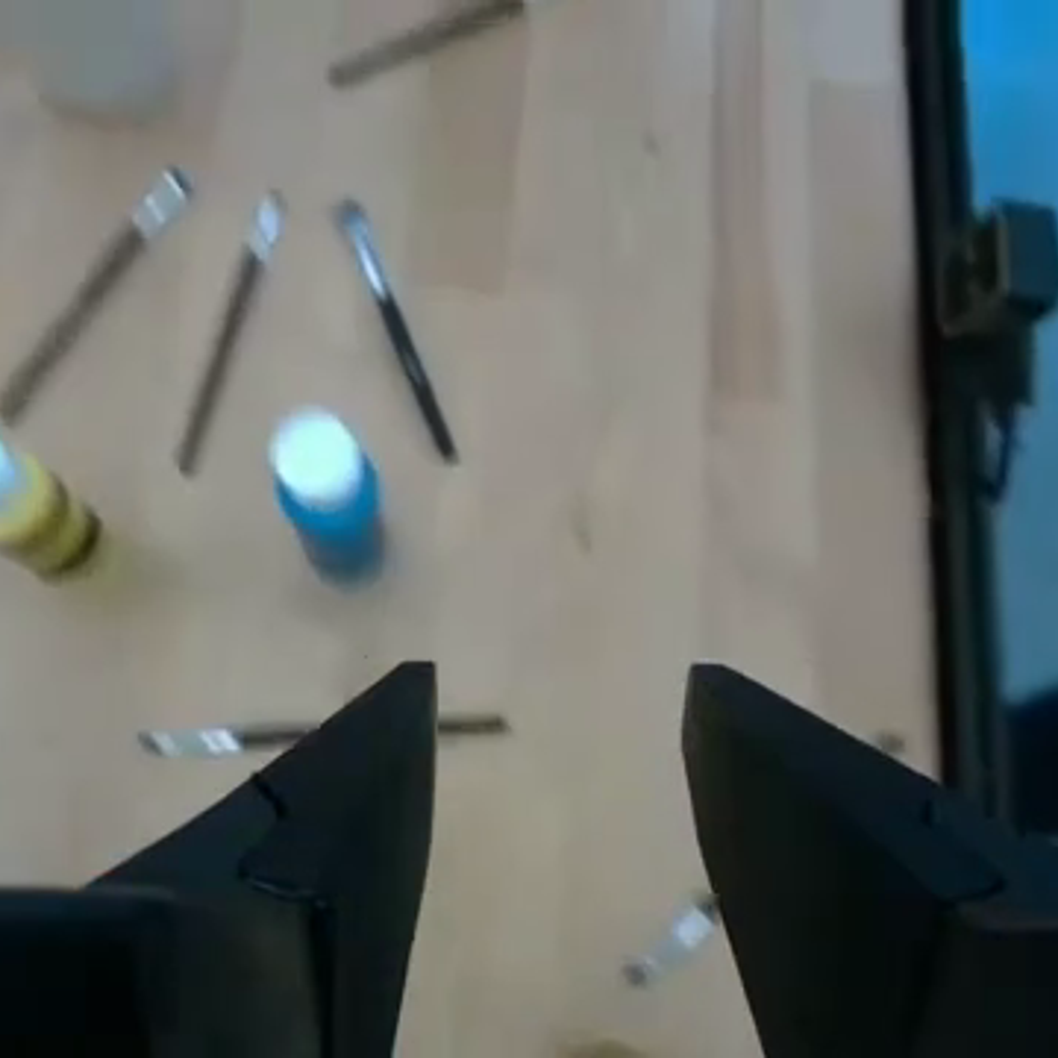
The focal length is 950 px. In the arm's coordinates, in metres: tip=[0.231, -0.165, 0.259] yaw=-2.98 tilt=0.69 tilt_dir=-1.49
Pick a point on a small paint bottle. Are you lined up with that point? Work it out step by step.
Small paint bottle: at (7, 501)
Going straight down, the gripper lands at: (456, 823)
Error right in the image ≈ -0.149 m
Error up in the image ≈ 0.095 m
Image right, in the arm's axes = (cos(yaw), sin(yaw)) = (cos(-2.98), sin(-2.98)) = (-0.987, -0.161)
Image up, in the arm's axes = (-sin(yaw), cos(yaw)) = (0.161, -0.987)
Move = error right × image right + error up × image up = -0.149 × (-0.987, -0.161) + 0.095 × (0.161, -0.987) = (0.162, -0.070) m
Target = tip + move = (0.231, -0.165) + (0.162, -0.070) = (0.393, -0.235) m
Distance to move = √(0.162² + (-0.070)²) = 0.176 m
Lined up (within 0.02 m)? 0.176 ≥ 0.02, so no
